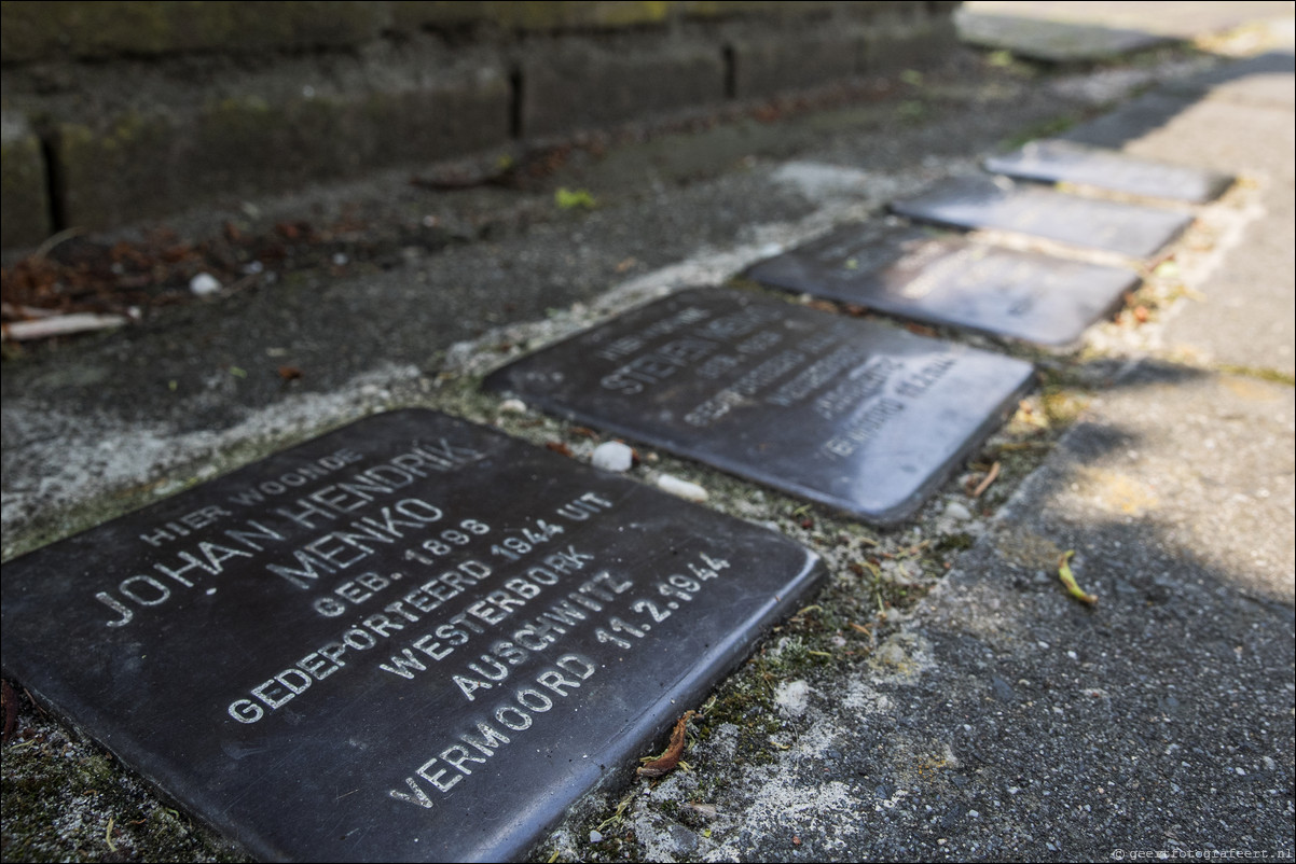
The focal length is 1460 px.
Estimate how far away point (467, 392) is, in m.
0.328
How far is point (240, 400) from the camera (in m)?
0.321
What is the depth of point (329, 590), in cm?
25.6
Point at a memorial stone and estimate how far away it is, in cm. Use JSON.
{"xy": [782, 394], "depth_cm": 32.0}
